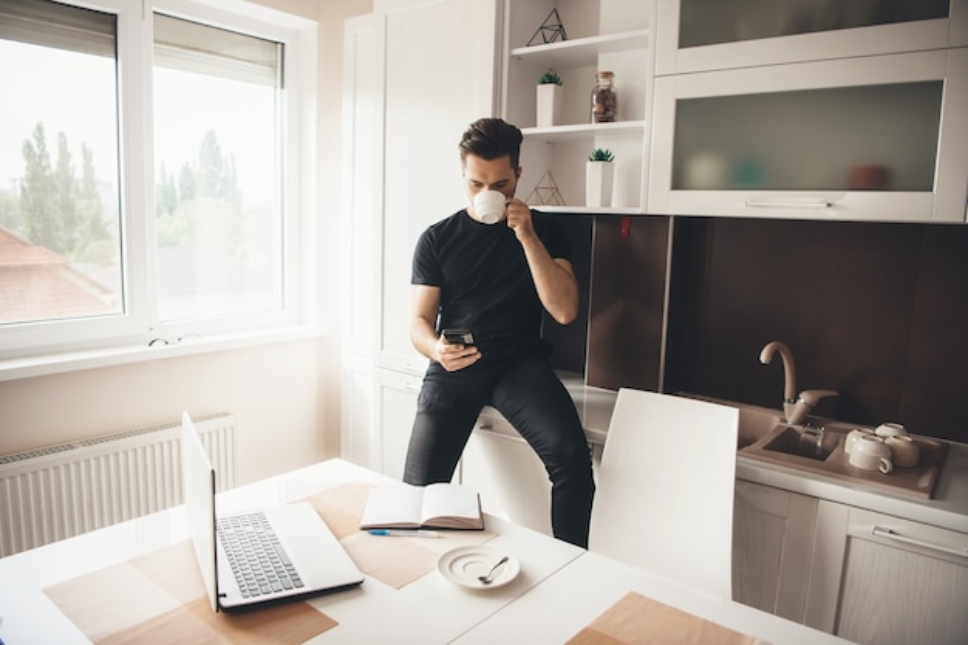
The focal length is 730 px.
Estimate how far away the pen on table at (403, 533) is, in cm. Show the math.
Edges: (367, 532), (439, 534)
Physical size ≈ 15.0 cm
Size in the image = sqrt((439 - 367)^2 + (534 - 532)^2) = 72 px
Depth = focal length * physical size / size in the image = 730 * 15.0 / 72 = 152.1 cm
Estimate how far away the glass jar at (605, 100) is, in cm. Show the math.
Edges: (605, 70), (604, 122)
Physical size ≈ 17.9 cm
Size in the image = sqrt((605 - 604)^2 + (122 - 70)^2) = 52 px
Depth = focal length * physical size / size in the image = 730 * 17.9 / 52 = 251.3 cm
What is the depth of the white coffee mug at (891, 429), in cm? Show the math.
Edges: (874, 431), (907, 431)
Physical size ≈ 9.3 cm
Size in the image = 907 - 874 = 33 px
Depth = focal length * physical size / size in the image = 730 * 9.3 / 33 = 205.7 cm
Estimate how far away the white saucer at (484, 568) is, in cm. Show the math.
Edges: (436, 568), (520, 568)
Physical size ≈ 15.7 cm
Size in the image = 520 - 436 = 84 px
Depth = focal length * physical size / size in the image = 730 * 15.7 / 84 = 136.4 cm
